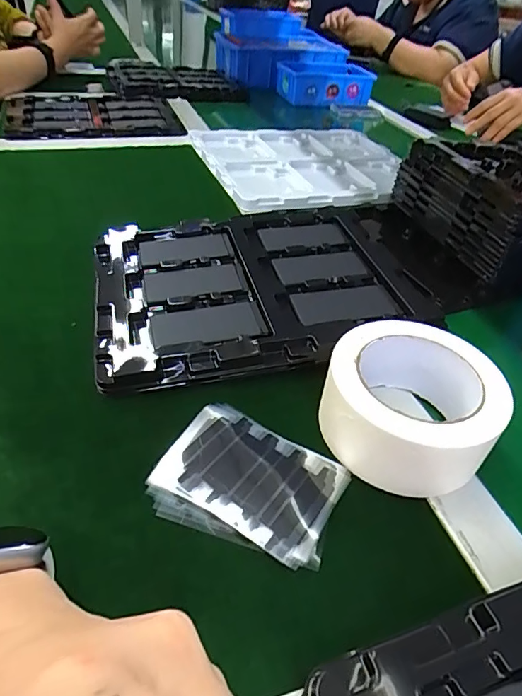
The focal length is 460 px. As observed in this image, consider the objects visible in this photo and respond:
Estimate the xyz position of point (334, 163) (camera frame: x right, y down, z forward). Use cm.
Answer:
(12.2, -30.5, 76.2)

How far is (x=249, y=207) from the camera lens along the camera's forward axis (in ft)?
2.008

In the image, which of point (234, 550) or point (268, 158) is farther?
point (268, 158)

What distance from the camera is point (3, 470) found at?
11.20 inches

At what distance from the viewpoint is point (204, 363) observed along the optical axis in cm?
35.7

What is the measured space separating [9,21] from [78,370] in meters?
1.432

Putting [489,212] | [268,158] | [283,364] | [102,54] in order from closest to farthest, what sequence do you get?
1. [283,364]
2. [489,212]
3. [268,158]
4. [102,54]

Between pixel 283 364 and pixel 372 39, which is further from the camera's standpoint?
pixel 372 39

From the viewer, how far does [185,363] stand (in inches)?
13.82

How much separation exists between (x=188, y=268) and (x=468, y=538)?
329 millimetres

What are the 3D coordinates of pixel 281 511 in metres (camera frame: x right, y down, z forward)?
(0.012, 0.096, 0.270)

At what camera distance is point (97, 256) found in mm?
479

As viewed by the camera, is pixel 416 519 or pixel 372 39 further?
pixel 372 39

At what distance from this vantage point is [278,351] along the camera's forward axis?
36.7 centimetres

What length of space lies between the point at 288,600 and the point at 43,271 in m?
0.382

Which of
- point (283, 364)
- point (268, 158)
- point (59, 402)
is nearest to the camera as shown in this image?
point (59, 402)

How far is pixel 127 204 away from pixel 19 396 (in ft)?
1.398

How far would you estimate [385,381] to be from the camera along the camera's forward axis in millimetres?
360

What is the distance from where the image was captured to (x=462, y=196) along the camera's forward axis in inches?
20.83

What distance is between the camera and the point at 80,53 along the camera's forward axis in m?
1.259

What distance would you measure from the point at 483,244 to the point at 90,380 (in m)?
0.427

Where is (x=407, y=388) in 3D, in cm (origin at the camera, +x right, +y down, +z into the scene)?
(11.5, 3.2, 36.0)

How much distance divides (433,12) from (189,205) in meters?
1.657
